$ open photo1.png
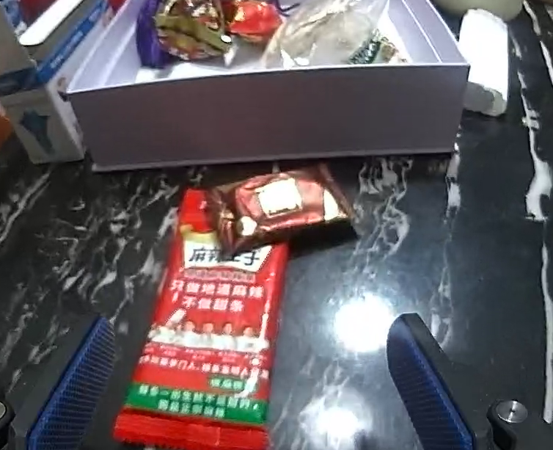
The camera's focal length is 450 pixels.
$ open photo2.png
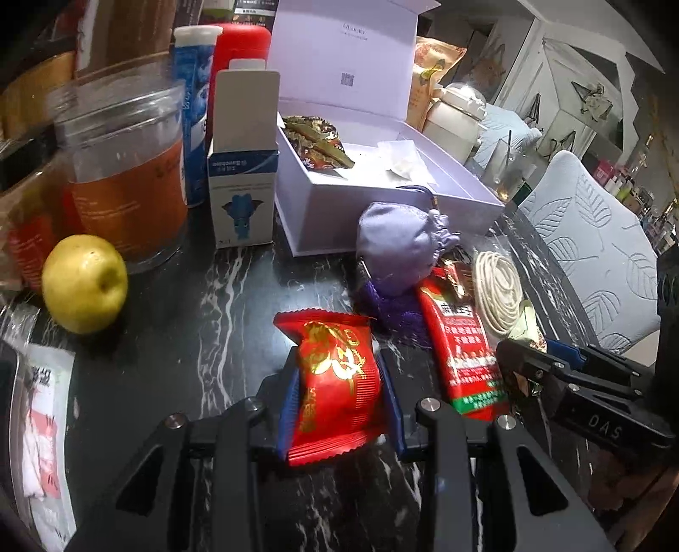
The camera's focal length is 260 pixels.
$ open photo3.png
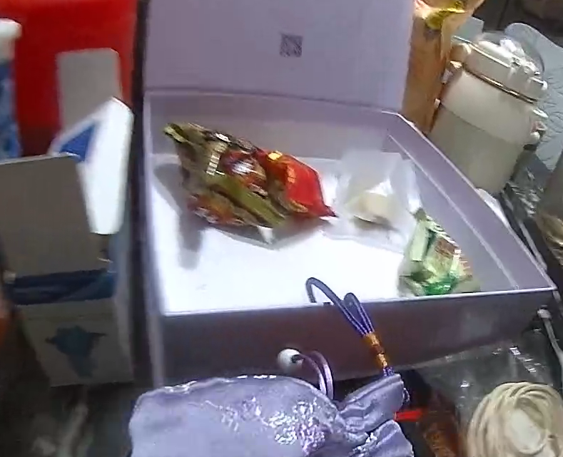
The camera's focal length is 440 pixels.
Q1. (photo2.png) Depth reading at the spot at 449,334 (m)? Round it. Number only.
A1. 0.16

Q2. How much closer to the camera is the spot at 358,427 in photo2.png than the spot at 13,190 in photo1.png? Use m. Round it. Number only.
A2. 0.16

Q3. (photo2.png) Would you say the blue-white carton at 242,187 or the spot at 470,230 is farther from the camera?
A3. spot at 470,230

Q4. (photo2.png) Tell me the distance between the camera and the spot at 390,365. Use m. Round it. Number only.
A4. 0.10

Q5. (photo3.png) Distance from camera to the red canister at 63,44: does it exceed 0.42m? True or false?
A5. false

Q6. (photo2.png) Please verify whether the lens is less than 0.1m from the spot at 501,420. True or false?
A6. true

